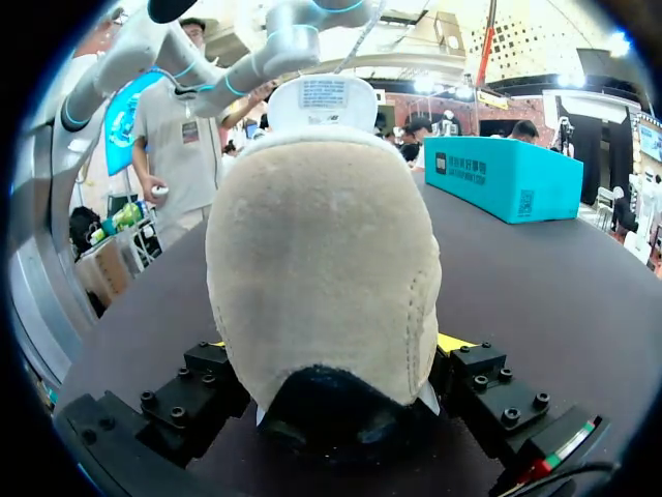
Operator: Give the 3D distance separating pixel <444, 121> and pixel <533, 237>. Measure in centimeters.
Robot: 454.7cm
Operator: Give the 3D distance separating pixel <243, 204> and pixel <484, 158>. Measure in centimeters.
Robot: 41.6cm
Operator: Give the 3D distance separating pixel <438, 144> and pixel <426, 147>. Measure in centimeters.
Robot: 6.9cm
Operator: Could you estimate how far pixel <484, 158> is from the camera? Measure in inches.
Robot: 12.3in
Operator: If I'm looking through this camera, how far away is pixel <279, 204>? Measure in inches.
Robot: 1.9in
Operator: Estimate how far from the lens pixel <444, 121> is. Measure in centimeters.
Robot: 349.4cm
